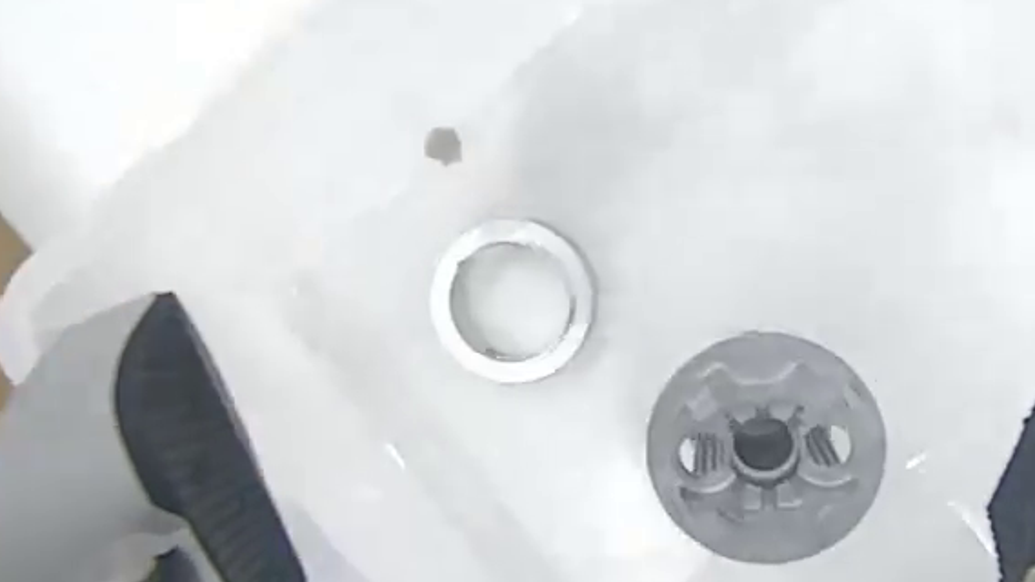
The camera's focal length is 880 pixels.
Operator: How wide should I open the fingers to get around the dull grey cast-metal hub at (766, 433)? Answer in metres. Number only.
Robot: 0.055
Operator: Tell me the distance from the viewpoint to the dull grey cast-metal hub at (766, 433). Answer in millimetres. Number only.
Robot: 204
